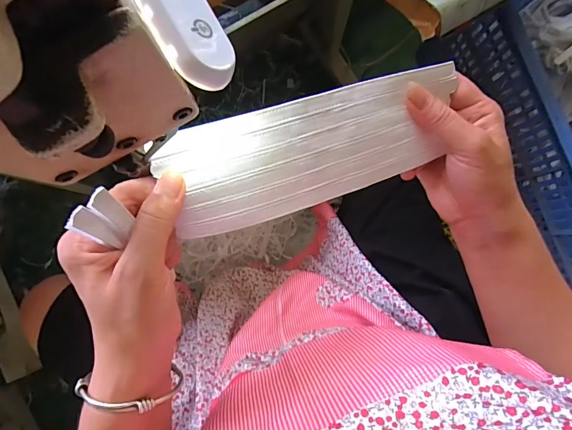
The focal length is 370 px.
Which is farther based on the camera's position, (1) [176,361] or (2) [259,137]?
(1) [176,361]

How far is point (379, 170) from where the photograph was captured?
0.291 m

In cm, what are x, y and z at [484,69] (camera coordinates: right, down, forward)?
(33.3, -24.3, 62.7)

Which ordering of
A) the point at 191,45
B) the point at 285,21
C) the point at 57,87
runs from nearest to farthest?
1. the point at 57,87
2. the point at 191,45
3. the point at 285,21

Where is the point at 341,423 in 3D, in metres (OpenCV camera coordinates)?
(0.032, 0.119, 0.213)

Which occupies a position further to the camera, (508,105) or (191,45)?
(508,105)

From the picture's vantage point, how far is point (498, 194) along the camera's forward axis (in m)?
0.288

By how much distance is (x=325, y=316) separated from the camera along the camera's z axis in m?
0.475

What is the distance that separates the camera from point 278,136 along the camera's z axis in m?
0.251

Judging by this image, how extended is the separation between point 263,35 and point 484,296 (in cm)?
95.8

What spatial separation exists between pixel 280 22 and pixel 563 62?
2.283 ft

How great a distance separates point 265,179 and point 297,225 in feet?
1.846

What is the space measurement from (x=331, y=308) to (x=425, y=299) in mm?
123

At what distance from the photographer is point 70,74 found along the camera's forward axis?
0.103 meters

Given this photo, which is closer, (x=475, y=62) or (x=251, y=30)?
(x=475, y=62)

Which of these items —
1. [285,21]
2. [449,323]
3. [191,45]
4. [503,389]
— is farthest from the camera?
[285,21]

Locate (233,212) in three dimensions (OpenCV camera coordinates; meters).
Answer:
(-0.036, -0.002, 0.260)

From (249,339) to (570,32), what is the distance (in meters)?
0.738

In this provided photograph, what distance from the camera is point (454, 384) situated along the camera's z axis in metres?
0.221

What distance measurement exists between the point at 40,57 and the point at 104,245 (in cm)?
15.3

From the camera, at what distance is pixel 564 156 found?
1.679ft

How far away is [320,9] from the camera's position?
1018 millimetres

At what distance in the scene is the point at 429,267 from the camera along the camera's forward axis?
486 mm
